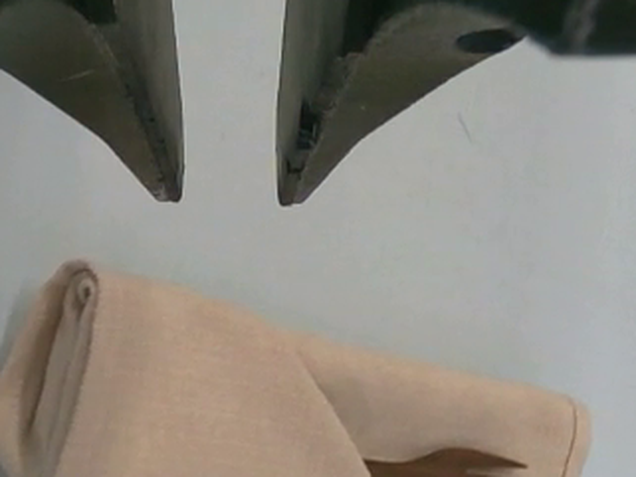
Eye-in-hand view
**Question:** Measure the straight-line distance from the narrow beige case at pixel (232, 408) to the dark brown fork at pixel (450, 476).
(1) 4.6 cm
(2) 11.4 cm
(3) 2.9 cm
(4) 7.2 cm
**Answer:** (2) 11.4 cm

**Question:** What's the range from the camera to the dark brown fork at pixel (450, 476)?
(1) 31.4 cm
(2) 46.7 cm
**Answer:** (1) 31.4 cm

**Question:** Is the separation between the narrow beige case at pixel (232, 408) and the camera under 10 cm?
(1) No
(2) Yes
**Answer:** (1) No

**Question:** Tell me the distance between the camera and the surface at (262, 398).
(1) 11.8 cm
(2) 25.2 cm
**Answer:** (2) 25.2 cm

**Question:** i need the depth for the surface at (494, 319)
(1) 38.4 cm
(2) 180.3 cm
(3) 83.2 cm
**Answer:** (1) 38.4 cm

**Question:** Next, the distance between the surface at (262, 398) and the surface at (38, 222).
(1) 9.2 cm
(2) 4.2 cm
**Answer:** (1) 9.2 cm

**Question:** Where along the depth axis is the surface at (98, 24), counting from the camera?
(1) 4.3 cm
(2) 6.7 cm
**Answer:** (2) 6.7 cm

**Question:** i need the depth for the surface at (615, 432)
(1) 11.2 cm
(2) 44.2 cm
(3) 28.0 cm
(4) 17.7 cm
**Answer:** (2) 44.2 cm

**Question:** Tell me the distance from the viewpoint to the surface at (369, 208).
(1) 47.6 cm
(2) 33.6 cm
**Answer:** (2) 33.6 cm

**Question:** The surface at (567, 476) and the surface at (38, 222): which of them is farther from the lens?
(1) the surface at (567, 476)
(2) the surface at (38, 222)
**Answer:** (1) the surface at (567, 476)

